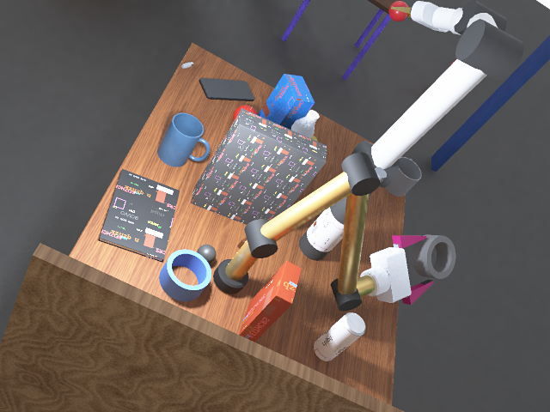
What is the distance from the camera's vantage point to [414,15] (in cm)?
169.0

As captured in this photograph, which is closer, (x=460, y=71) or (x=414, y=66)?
(x=460, y=71)

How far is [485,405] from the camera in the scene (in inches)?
94.16

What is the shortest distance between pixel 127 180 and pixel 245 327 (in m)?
0.422

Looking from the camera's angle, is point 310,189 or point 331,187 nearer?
point 331,187

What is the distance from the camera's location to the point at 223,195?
56.33 inches

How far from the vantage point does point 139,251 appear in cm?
130.5

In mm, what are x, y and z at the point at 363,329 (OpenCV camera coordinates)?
(182, 253, 1290)

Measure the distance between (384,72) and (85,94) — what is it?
72.05 inches

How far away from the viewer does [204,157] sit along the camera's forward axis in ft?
4.916

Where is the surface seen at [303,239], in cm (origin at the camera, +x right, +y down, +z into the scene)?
(7.0, 8.0, 152.6)

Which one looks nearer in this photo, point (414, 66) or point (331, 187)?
point (331, 187)

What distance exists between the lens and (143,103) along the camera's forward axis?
8.253ft

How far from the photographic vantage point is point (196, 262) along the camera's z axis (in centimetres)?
132.3

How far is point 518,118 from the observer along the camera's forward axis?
13.287 ft

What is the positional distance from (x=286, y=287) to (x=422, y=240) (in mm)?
495

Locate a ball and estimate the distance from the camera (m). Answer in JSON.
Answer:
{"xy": [398, 14], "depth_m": 1.793}

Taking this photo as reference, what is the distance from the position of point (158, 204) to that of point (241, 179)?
0.636 feet
